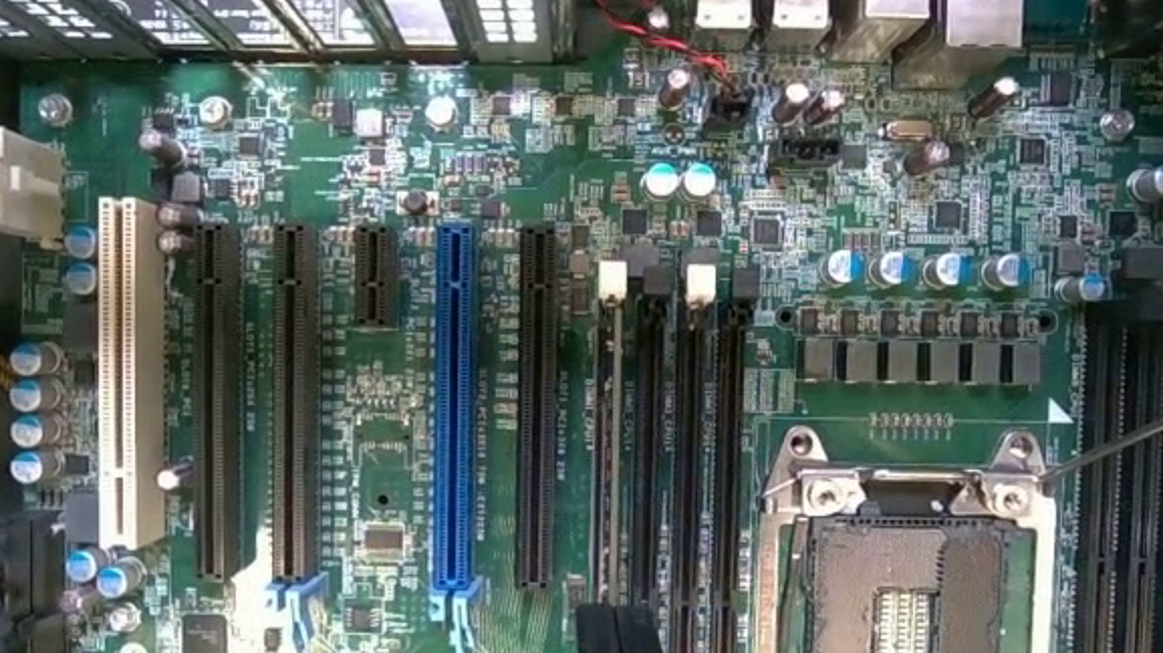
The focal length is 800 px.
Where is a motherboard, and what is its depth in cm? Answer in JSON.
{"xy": [383, 404], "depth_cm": 20.5}
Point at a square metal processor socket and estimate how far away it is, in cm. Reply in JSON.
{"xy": [897, 603], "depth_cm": 20.2}
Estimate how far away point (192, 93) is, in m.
0.20
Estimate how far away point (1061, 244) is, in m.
0.20
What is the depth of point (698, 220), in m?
0.20
